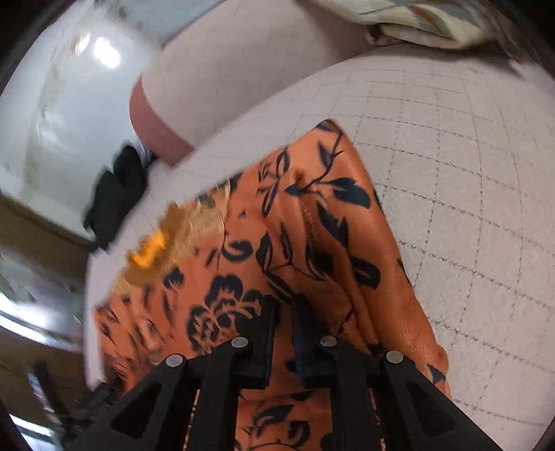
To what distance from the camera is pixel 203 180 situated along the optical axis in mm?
249

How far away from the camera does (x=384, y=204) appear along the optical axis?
0.116 m

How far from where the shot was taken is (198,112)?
0.933 ft

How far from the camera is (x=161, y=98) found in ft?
0.848

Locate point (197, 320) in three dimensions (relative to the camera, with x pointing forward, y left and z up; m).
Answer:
(0.140, 0.060, -0.056)

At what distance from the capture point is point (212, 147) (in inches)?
11.25

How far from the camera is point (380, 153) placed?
0.129 meters

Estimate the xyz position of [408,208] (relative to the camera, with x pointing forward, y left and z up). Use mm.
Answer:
(107, -76, 21)

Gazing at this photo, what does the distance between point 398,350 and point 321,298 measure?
0.043 m

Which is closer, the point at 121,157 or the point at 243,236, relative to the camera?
the point at 243,236

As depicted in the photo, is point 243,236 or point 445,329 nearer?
point 445,329

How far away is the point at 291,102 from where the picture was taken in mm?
219

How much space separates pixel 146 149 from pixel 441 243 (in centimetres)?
51.9

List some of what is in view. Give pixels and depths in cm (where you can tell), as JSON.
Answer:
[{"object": "fringe", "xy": [166, 243], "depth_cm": 21.9}, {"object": "patterned cloth", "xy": [433, 20]}, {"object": "black garment", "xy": [114, 194], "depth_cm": 32.4}]

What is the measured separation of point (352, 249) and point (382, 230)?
1.7 cm

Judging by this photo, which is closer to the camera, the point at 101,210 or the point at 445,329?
the point at 445,329

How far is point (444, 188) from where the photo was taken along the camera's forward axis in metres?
0.097

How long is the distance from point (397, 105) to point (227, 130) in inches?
9.54
